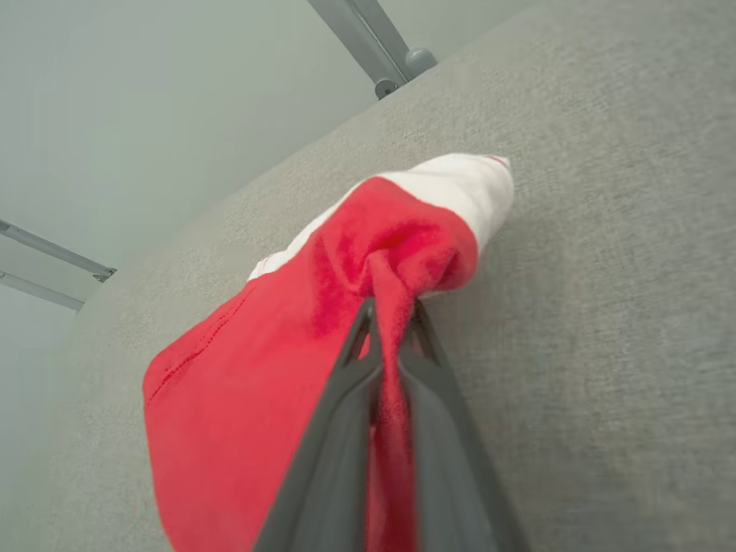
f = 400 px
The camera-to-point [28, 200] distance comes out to 36 inches.
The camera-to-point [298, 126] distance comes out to 27 inches.
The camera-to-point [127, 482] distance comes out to 11 inches.
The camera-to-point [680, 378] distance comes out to 4 inches.
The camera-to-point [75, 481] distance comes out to 13 inches.
